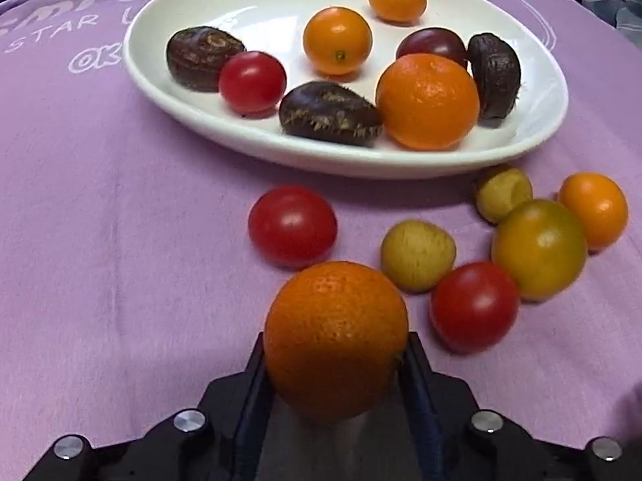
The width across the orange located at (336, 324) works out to 0.035 m.
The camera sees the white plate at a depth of 0.255 m.
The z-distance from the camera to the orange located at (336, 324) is 0.094 m.
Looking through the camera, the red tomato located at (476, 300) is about 0.121 m away.
